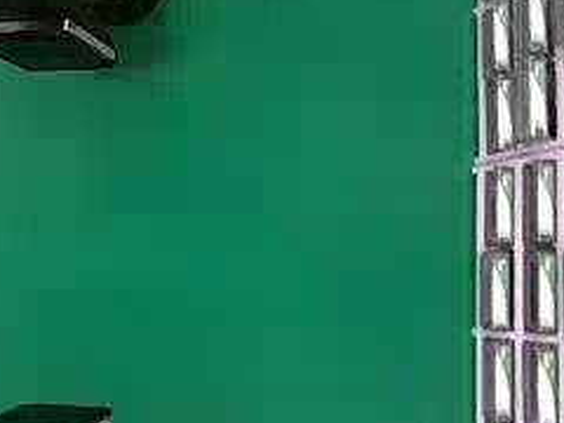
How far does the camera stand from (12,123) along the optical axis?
33.7cm

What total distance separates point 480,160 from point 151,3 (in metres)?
0.325

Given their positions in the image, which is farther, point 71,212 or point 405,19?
point 405,19

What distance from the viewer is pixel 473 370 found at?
0.471 meters

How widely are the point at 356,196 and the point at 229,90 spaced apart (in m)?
0.135

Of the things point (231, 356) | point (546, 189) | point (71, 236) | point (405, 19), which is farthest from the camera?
point (405, 19)

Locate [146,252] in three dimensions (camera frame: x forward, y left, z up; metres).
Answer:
(0.360, 0.090, -0.029)

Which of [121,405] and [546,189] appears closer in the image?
[121,405]

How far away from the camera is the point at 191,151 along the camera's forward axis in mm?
377

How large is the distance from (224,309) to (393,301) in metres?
0.155

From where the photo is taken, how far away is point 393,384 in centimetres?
43.4

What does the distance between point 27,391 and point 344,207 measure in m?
0.259

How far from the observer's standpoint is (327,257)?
0.419 m

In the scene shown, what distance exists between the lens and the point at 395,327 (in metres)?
0.441

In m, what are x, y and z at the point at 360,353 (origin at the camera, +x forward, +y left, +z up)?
(0.424, -0.067, -0.122)

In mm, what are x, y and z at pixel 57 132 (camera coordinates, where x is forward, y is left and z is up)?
(345, 140, 49)

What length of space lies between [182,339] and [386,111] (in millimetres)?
263

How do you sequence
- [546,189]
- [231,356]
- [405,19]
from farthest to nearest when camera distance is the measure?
[405,19] > [546,189] > [231,356]

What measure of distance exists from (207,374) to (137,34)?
243mm

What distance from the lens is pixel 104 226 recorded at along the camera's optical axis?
0.351m

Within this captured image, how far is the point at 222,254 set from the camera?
381mm

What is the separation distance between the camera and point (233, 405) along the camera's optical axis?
0.378m

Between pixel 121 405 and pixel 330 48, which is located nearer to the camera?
pixel 121 405
